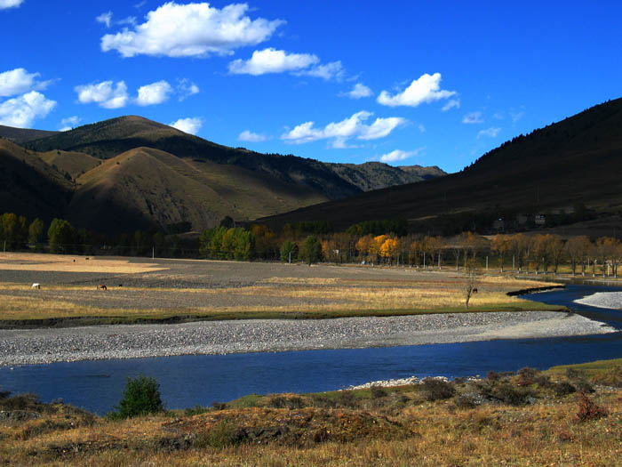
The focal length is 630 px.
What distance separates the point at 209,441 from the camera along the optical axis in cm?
1454

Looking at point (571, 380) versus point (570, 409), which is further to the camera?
point (571, 380)

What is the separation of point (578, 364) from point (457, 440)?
21958 mm

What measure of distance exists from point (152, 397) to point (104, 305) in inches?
1561

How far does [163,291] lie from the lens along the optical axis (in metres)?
77.6

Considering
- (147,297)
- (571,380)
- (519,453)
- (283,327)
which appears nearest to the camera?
(519,453)

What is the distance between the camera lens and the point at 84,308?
180ft

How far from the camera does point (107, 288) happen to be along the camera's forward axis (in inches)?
3100

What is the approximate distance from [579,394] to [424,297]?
53.0 meters

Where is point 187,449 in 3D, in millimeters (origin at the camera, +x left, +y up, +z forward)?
(2734, -4798, 14047)

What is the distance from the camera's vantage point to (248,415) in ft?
54.4

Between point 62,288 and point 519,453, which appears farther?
point 62,288

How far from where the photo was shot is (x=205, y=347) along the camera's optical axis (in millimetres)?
39156

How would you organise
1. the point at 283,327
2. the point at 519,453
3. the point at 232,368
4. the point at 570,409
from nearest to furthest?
1. the point at 519,453
2. the point at 570,409
3. the point at 232,368
4. the point at 283,327

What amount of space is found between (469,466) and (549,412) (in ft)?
23.5

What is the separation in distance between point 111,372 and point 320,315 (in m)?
26.0

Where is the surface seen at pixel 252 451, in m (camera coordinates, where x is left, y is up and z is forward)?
(1.27, -4.73, 13.74)

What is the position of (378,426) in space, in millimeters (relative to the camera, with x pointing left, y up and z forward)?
(-1697, -4813, 15781)

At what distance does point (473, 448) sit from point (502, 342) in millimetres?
31935

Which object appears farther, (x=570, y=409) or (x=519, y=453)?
(x=570, y=409)

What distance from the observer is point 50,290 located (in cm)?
7294

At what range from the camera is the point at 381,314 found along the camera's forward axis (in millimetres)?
57406

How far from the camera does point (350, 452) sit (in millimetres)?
13430
